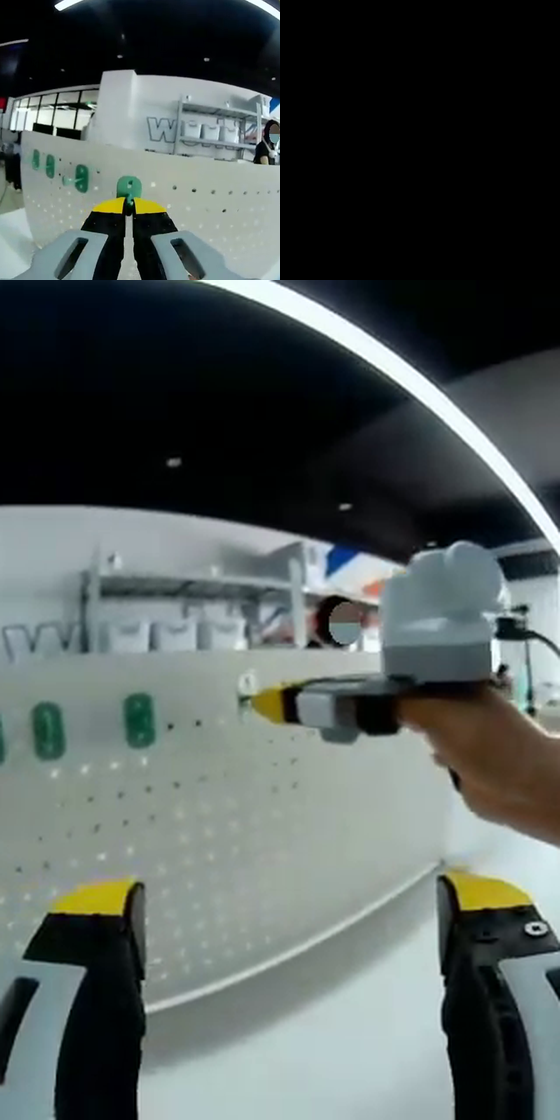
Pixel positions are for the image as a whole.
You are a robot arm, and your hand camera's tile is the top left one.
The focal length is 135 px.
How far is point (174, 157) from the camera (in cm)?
14.8
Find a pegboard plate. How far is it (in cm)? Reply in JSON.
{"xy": [209, 200], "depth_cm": 12.9}
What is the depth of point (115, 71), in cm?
271.8
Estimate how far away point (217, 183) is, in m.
0.128
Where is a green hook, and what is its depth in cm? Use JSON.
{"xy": [128, 186], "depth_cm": 13.0}
